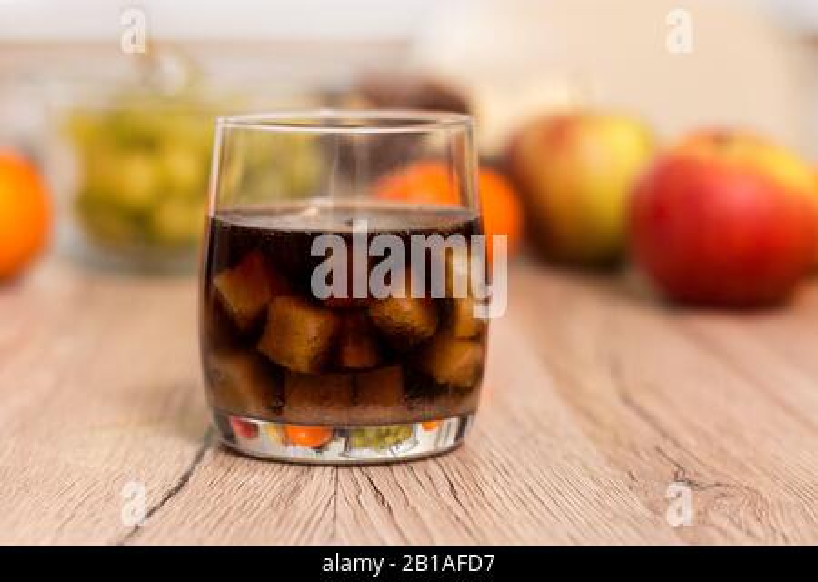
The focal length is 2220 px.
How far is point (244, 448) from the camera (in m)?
0.62
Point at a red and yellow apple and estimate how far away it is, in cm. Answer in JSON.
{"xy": [578, 182], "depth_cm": 97.6}
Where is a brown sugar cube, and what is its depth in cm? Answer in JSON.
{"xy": [299, 333], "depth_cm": 58.7}
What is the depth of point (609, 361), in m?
0.76
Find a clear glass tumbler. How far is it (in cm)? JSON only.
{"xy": [342, 286], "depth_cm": 58.8}
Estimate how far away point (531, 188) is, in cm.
99.4
